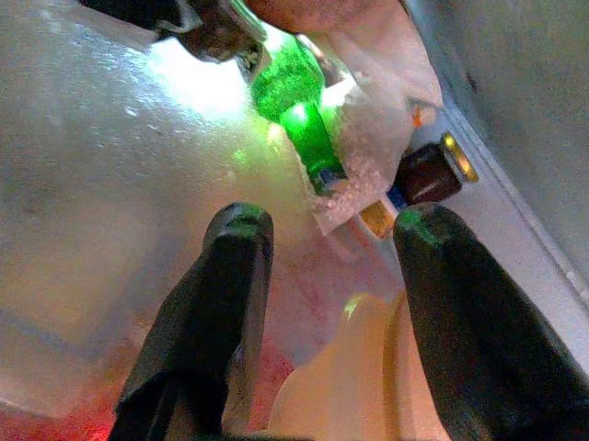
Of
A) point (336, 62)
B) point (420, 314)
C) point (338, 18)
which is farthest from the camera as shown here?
point (336, 62)

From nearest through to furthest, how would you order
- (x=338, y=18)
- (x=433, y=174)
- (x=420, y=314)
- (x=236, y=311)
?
1. (x=236, y=311)
2. (x=420, y=314)
3. (x=338, y=18)
4. (x=433, y=174)

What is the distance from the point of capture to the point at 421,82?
35.4 centimetres

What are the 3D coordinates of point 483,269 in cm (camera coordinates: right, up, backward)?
(3.3, -0.9, -6.7)

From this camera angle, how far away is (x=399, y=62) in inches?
13.02

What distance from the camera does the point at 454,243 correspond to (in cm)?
7.3

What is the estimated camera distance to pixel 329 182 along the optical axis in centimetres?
33.5

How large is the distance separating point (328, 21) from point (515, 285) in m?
0.259

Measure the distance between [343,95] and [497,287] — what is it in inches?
12.81

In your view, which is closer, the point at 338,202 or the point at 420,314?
the point at 420,314

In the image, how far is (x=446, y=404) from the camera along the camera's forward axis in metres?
0.067

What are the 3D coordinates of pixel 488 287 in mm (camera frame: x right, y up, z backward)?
(33, -11, -64)

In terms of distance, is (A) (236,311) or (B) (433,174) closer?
(A) (236,311)

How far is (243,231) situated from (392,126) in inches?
13.57

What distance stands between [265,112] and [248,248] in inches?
11.75

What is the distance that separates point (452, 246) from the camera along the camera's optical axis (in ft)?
0.238

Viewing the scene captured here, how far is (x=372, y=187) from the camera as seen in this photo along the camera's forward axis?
1.246 ft

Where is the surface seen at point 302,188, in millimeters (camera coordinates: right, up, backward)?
(4, 32, -370)

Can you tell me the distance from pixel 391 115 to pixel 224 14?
0.198 meters

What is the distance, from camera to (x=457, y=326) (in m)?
0.064

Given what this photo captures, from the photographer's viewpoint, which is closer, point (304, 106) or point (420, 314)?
point (420, 314)

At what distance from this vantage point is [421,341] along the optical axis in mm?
81

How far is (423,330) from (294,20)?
9.59 inches
